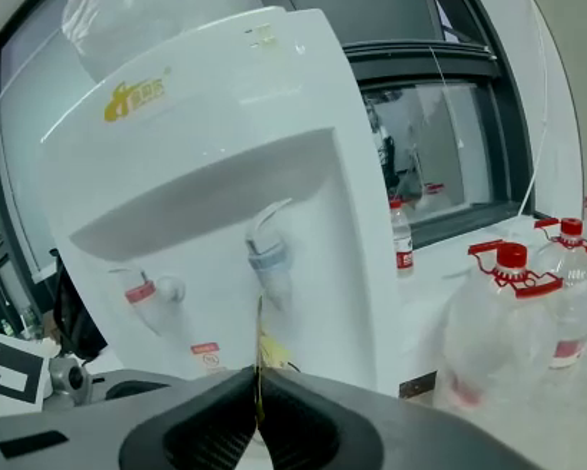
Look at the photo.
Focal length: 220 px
The depth of the spot at (106,132) is 127 mm.
Of the two, the spot at (331,234) and the spot at (259,78), the one nearest the camera is the spot at (259,78).
The distance separating the spot at (331,234) and the spot at (251,176) is roughly 80 mm.
The direct distance between the spot at (106,132) and the spot at (259,78) works out to 125 mm.
The spot at (445,192) lies at a distance from the spot at (125,234) of about 1639 mm.
